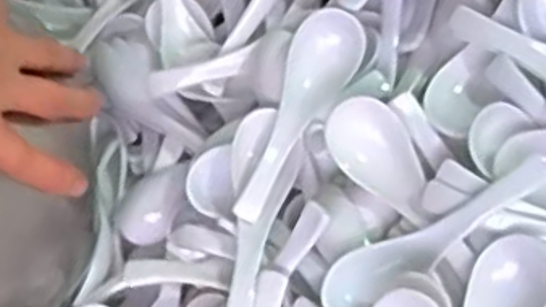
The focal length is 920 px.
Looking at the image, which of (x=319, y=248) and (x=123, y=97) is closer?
(x=319, y=248)

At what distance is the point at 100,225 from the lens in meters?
0.543

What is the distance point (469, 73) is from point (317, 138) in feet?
0.275

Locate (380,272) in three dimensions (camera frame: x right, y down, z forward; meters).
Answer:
(0.050, 0.055, 0.432)

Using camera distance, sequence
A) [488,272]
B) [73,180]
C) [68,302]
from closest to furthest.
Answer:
[488,272], [73,180], [68,302]

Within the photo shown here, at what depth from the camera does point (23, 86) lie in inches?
17.21

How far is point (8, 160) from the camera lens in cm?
43.1

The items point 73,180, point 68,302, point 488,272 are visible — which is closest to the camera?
point 488,272

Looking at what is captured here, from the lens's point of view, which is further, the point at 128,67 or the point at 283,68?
the point at 128,67

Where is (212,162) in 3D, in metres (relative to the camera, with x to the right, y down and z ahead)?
(-0.032, 0.005, 0.485)

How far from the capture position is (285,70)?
48.4 centimetres

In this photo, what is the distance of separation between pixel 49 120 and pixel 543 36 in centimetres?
25.0

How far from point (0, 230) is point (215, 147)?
4.82 inches

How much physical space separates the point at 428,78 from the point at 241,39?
4.49 inches

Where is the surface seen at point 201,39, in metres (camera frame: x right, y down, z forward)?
(-0.043, -0.069, 0.551)

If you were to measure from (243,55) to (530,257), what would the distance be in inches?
7.73

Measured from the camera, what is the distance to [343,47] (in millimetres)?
478

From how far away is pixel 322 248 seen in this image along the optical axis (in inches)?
18.21

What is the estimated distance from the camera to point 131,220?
555 mm

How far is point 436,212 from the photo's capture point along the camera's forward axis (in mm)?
434

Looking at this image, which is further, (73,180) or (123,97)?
(123,97)

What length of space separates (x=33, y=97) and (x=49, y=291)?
0.403 ft

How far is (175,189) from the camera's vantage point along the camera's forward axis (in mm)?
551
